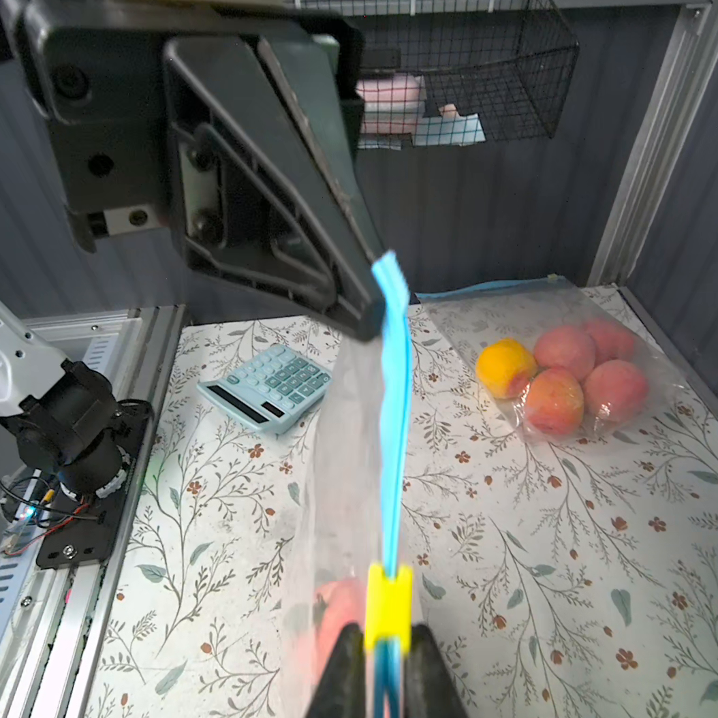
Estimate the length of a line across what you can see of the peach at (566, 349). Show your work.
True size ≈ 6.8 cm
Edges: (539, 338), (594, 360)
Size in pixels = √((594 - 539)² + (360 - 338)²) = 59 px
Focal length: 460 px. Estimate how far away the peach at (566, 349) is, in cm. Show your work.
Distance from the camera = focal length × true size / size in pixels = 460 × 6.8 / 59 = 53.0 cm
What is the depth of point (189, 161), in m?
0.12
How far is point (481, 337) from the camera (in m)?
0.69
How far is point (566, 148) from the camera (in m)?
0.66
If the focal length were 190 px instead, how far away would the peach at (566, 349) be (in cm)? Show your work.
Distance from the camera = focal length × true size / size in pixels = 190 × 6.8 / 59 = 21.9 cm
